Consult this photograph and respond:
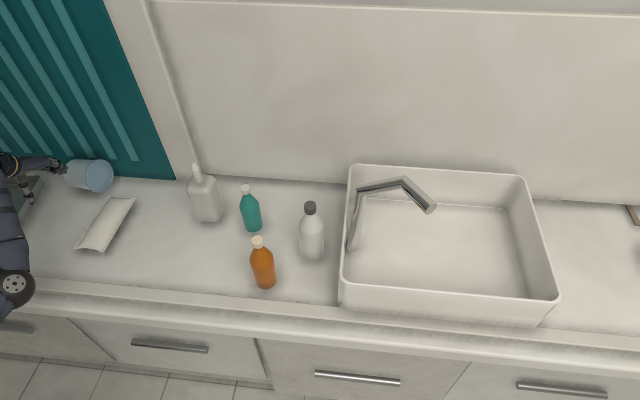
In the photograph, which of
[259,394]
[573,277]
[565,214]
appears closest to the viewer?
[573,277]

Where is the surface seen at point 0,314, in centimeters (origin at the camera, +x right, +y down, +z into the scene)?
(-66.9, 24.0, 83.1)

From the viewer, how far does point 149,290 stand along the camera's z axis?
3.604ft

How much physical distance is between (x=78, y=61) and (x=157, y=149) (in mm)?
331

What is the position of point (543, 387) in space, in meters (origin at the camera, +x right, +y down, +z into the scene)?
(0.765, 0.642, 1.359)

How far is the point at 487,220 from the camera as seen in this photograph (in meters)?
1.255

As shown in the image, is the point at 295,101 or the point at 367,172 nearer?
the point at 295,101

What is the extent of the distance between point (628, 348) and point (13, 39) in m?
1.760

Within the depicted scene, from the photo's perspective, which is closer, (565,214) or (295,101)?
(295,101)

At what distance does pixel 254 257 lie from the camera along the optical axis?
1022 millimetres

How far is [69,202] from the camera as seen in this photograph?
135.0 centimetres

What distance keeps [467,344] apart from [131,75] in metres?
1.149

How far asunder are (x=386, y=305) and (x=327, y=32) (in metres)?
0.695

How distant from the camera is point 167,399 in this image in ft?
5.844

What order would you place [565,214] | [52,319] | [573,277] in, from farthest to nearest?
[52,319] > [565,214] > [573,277]

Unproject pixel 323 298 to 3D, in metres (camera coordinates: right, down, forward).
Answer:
(0.010, 0.274, 1.102)

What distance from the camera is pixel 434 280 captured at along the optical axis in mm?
1117

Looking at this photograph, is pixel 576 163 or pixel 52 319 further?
pixel 52 319

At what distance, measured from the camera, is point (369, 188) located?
0.979 metres

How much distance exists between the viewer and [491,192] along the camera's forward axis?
123.9cm

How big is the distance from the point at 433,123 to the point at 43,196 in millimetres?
1317

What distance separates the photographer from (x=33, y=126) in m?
1.281

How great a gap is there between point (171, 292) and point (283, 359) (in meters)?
0.469
